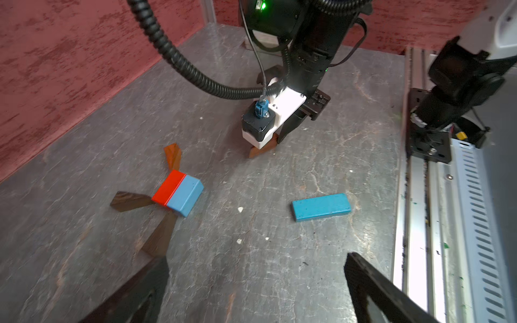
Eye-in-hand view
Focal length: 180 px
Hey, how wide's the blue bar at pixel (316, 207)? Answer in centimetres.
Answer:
3.1 cm
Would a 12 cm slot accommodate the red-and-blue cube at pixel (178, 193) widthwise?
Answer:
Yes
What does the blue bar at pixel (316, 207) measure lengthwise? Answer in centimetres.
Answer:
9.1 cm
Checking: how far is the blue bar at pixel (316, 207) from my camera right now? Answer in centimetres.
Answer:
29.2 cm
